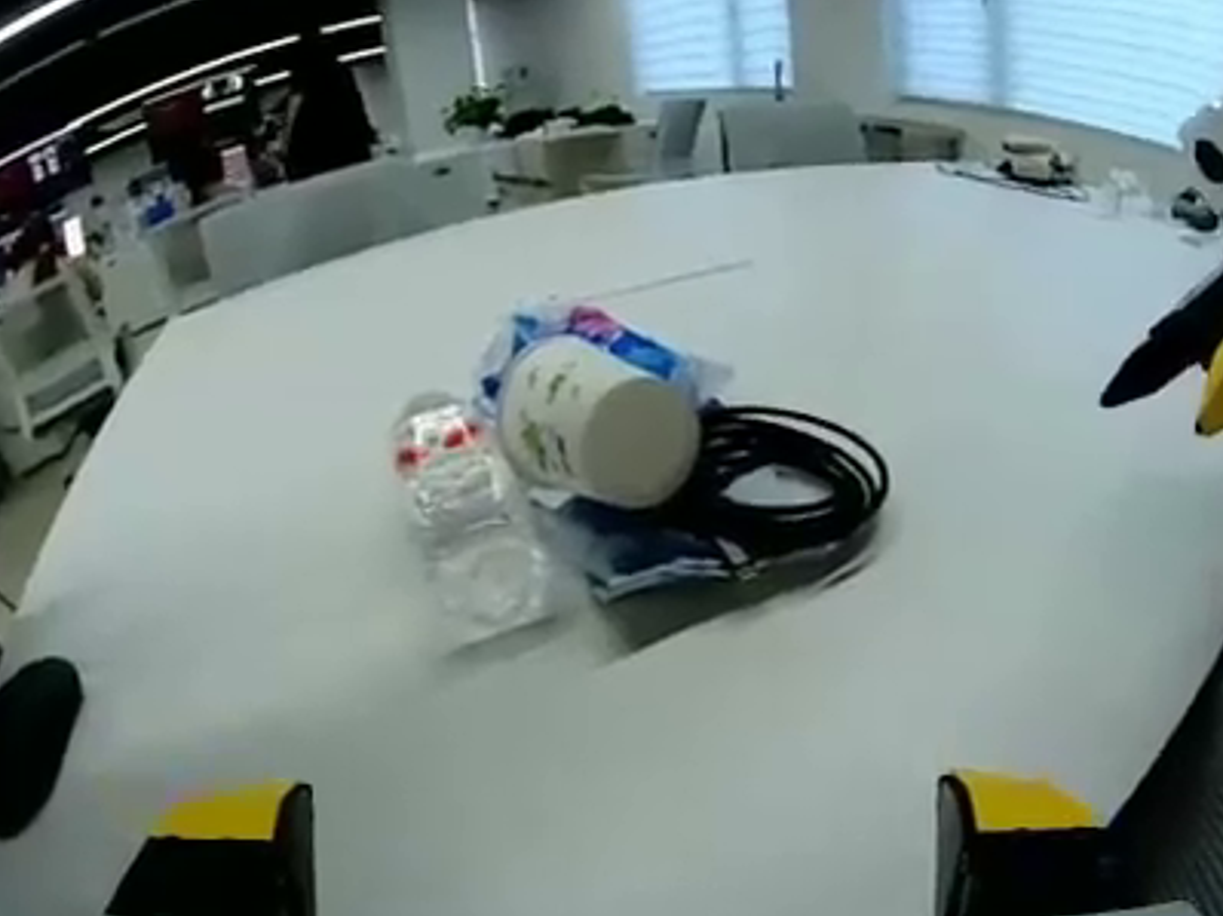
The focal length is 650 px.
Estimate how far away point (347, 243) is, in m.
1.076
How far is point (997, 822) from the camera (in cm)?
8.1
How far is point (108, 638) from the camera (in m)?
0.279
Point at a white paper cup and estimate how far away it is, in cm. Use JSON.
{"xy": [596, 430], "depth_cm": 24.2}
